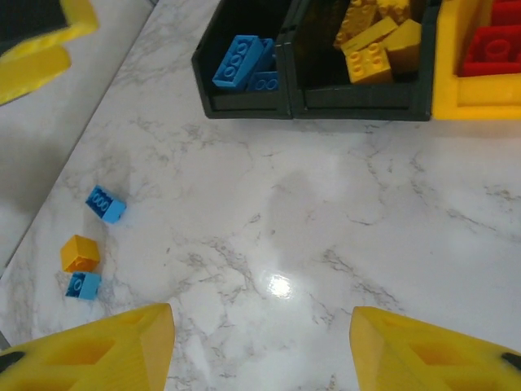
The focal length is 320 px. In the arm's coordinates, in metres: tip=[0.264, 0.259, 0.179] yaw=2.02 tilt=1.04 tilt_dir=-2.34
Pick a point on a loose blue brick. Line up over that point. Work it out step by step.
Loose blue brick: pixel (107, 204)
Where the gripper would land: (385, 354)
Offset right in the picture ≈ -0.319 m
Offset up in the picture ≈ 0.185 m
Picture right, in the arm's axes = (cos(yaw), sin(yaw)) = (cos(2.02), sin(2.02)) = (-0.434, 0.901)
Picture up, in the arm's axes = (-sin(yaw), cos(yaw)) = (-0.901, -0.434)
Move = offset right · picture right + offset up · picture up = -0.319 · (-0.434, 0.901) + 0.185 · (-0.901, -0.434) = (-0.028, -0.368) m
New position = tip + move = (0.264, 0.259) + (-0.028, -0.368) = (0.236, -0.109) m
Distance to move = √((-0.028)² + (-0.368)²) = 0.369 m
Lined up to begin with (within 0.02 m)? 0.369 ≥ 0.02, so no
